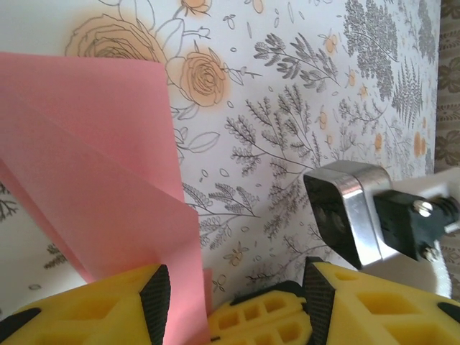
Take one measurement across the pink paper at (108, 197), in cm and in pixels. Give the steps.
Physical span ≈ 5.9 cm
Edge pixels: (24, 205), (181, 191)
Span in the image = √((181 - 24)² + (205 - 191)²) = 158 px
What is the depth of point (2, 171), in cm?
7.9
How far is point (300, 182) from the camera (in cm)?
20.4
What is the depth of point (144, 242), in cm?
9.8
